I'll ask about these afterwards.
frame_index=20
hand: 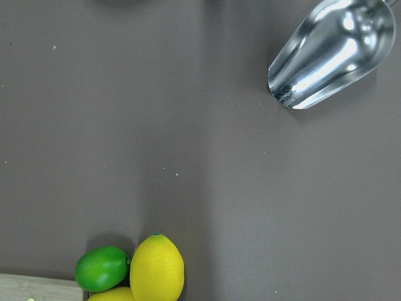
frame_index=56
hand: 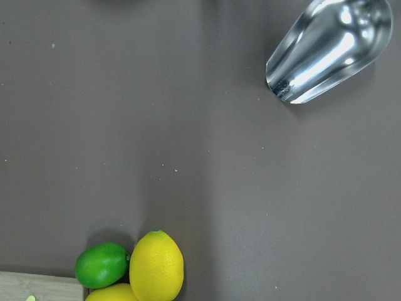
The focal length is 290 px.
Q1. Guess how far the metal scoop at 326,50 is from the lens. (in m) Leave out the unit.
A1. 0.343

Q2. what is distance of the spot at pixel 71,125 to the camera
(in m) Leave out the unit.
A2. 0.408

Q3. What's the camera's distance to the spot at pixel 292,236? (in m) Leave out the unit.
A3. 0.376

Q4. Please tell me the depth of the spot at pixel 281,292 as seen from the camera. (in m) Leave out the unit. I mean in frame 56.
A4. 0.378

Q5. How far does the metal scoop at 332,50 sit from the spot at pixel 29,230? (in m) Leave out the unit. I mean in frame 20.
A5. 0.471

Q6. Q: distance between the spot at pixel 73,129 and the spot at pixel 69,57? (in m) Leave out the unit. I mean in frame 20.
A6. 0.101

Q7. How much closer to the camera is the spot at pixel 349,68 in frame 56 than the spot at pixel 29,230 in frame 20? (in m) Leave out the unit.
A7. 0.076

